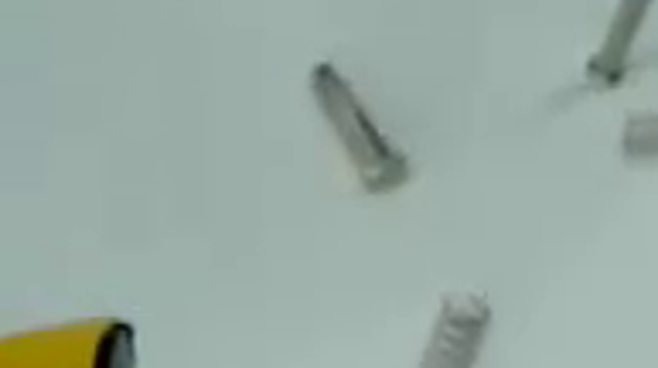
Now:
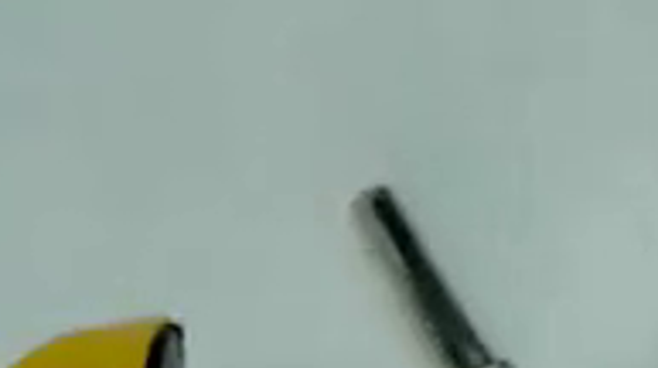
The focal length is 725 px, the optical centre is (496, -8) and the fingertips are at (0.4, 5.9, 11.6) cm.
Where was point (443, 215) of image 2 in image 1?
[368, 81]
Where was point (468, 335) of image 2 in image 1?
[376, 140]
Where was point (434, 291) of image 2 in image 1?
[358, 113]
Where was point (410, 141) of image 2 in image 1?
[349, 42]
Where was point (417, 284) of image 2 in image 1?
[348, 107]
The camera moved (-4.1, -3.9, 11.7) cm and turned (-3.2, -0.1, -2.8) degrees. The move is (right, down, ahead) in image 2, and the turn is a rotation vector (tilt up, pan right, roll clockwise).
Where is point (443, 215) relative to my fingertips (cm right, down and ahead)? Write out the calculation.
In image 1: (368, 81)
Lens distortion: small
Without the rotation = (368, 81) rotated by (3.2, 0.1, 2.8) degrees = (367, 34)
Shift in y = 34 - 215 = -181 px
Pixels from centre = 34 - (-8) = 42 px
Depth = (focal length × move down - pixels from centre × move ahead) / shift = (725 × (-3.9) - 42 × 11.7) / (-181) = (-2827.5 - 491.4) / (-181) = -3318.9 / (-181) = 18.3 cm
Right of the camera ≈ -1.4 cm
Down from the camera ≈ 5.8 cm
Offset = (right, down, depth) - fingertips = (-1.4, 5.8, 18.3) - (0.4, 5.9, 11.6) = (-1.8, -0.1, 6.7) cm
If I closed now, would that point be between the fingertips? no
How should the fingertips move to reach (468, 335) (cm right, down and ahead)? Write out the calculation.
In image 1: (376, 140)
Lens distortion: too large to triangulate
Depth ≈ 15.6 cm
Right of the camera ≈ -0.6 cm
Down from the camera ≈ 8.0 cm
Offset = (right, down, depth) - fingertips = (-0.6, 8.0, 15.6) - (0.4, 5.9, 11.6) = (-1.0, 2.1, 4.0) cm
If I closed now, would that point be between the fingertips? no
